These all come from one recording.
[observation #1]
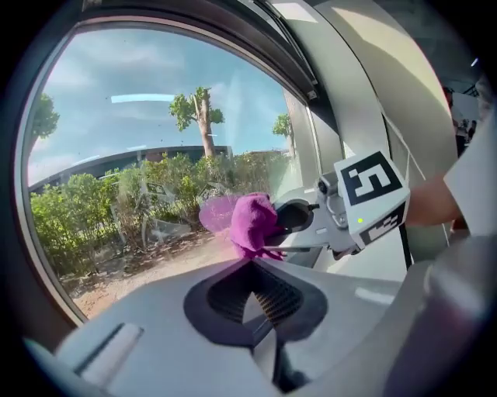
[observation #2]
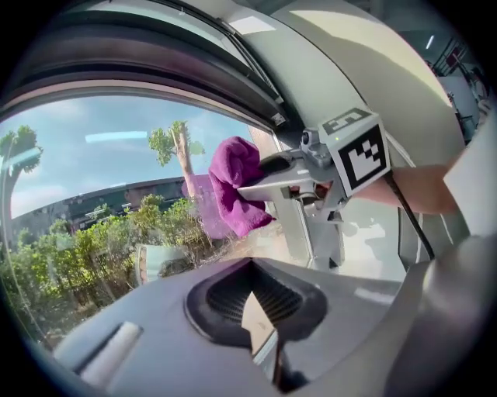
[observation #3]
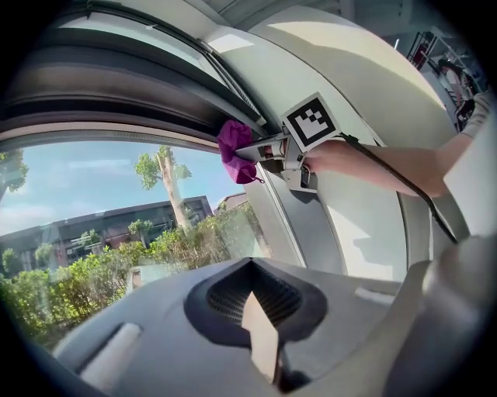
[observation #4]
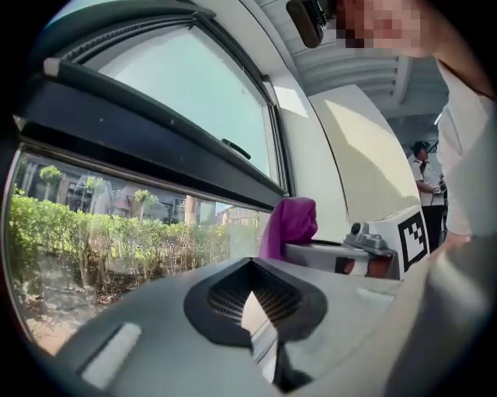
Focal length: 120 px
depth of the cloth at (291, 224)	0.114 meters
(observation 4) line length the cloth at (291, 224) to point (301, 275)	0.052 meters
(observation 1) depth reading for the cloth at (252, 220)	0.143 meters
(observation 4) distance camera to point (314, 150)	0.652 meters
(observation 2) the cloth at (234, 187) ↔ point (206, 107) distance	0.234 meters
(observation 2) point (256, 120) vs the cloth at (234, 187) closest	The cloth at (234, 187)
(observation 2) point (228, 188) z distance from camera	0.156 meters
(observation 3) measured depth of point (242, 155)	0.227 meters
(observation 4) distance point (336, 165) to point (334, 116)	0.388 meters
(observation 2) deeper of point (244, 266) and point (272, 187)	Point (272, 187)
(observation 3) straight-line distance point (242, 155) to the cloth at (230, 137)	0.042 meters
